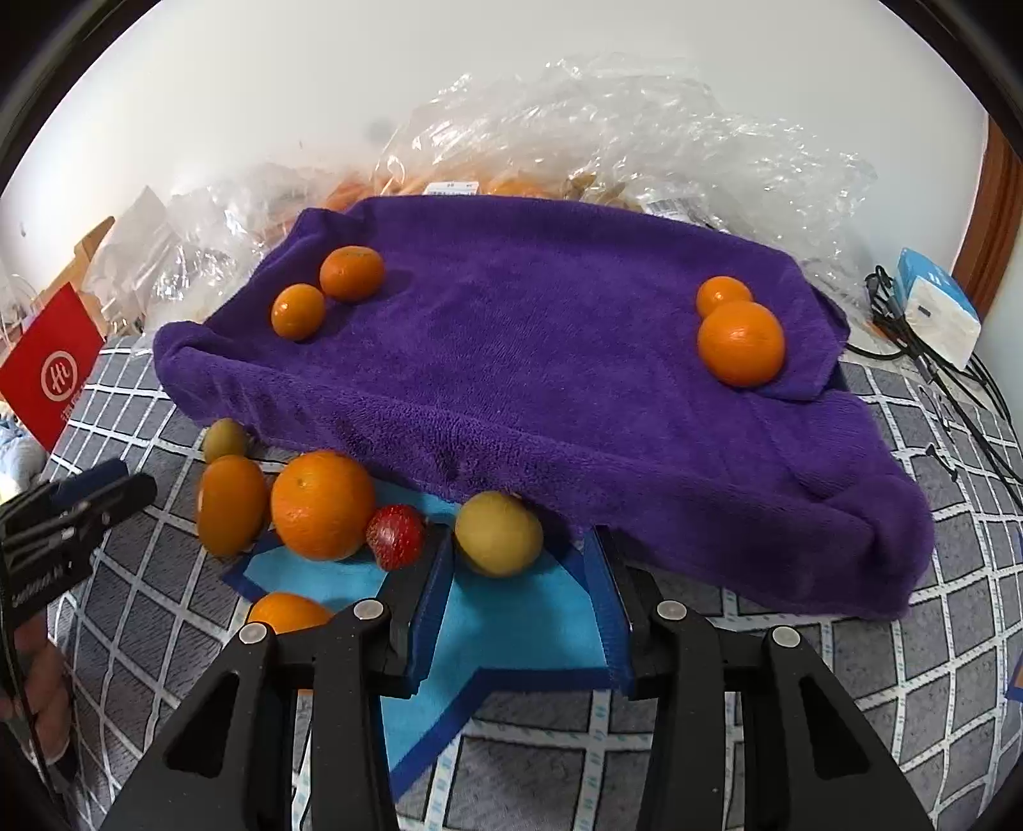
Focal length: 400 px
How wide is the yellow-green round fruit at [499, 535], so I know how far to open the claw? Round it.

Best guess: 0.03 m.

How much is the distance from the red fruit at [396, 532] to the yellow-green round fruit at [499, 535]? Round it.

Just about 0.03 m.

How far from the camera would you say the yellow-green round fruit at [499, 535] is? Round it.

0.11 m, roughly.

which of the purple towel at [523, 350] and the red fruit at [396, 532] does the camera see from farther away

The purple towel is farther.

